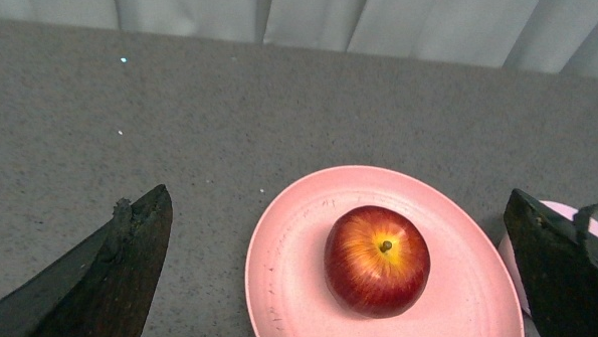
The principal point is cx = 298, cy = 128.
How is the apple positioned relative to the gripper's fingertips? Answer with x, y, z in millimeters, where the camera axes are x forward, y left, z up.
(179, -46, -71)

